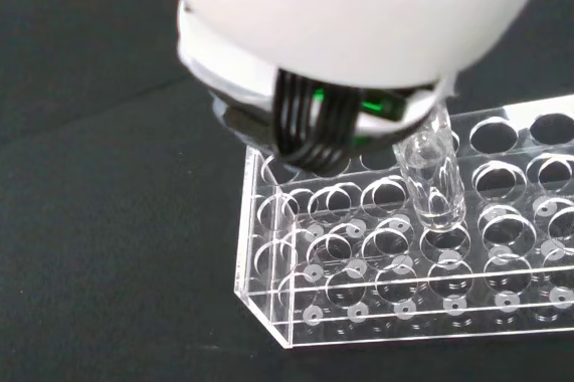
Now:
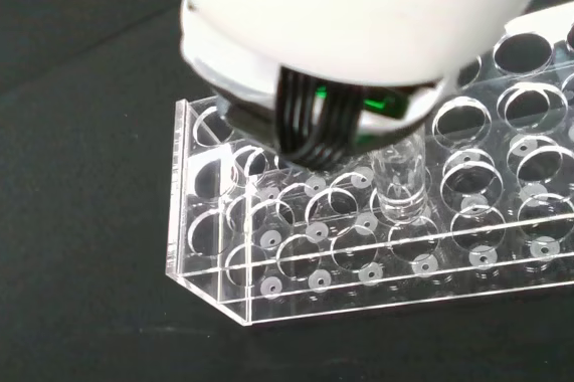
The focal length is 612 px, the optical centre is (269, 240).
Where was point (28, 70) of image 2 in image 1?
[89, 106]
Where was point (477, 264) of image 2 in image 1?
[502, 306]
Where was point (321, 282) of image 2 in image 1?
[358, 313]
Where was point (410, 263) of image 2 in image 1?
[443, 300]
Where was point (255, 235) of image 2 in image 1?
[299, 267]
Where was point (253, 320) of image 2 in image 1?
[294, 343]
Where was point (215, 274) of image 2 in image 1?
[269, 297]
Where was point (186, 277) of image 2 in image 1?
[250, 296]
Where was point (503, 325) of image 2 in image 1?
[523, 362]
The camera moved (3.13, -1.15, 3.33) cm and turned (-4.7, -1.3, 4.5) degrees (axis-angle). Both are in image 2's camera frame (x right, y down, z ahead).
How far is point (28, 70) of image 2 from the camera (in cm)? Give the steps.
In image 1: (89, 106)
Lens distortion: small
With the camera's turn undone = (89, 106) rotated by (4.7, 1.3, -4.5) degrees = (88, 68)
Parallax in x = 88 - 28 = 60 px
Pixels from centre = 88 - 269 = -181 px
Depth = (focal length * move right - pixels from centre * move ahead) / parallax = (612 * 3.13 - (-181) * 3.33) / 60 = (1915.56 - (-602.73)) / 60 = 2518.29 / 60 = 42.0 cm
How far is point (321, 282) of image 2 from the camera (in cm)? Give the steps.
In image 1: (358, 313)
Lens distortion: small
With the camera's turn undone = (358, 313) rotated by (4.7, 1.3, -4.5) degrees = (375, 255)
Parallax in x = 375 - 321 = 54 px
Pixels from centre = 375 - 269 = 106 px
Depth = (focal length * move right - pixels from centre * move ahead) / parallax = (612 * 3.13 - 106 * 3.33) / 54 = (1915.56 - 352.98) / 54 = 1562.58 / 54 = 28.9 cm
